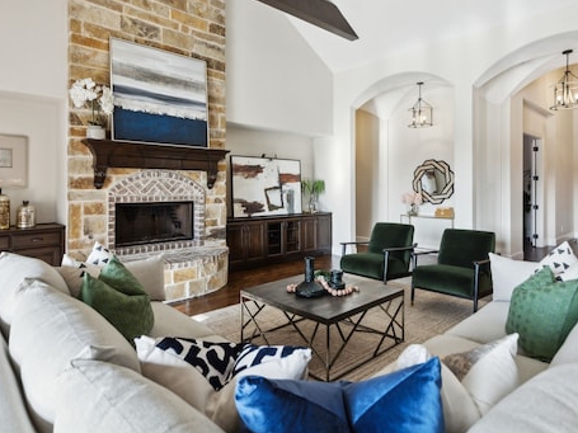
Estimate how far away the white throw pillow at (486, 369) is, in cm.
106.2
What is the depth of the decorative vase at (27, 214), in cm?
397.2
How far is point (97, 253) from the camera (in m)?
2.561
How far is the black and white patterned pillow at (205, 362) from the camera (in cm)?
124.9
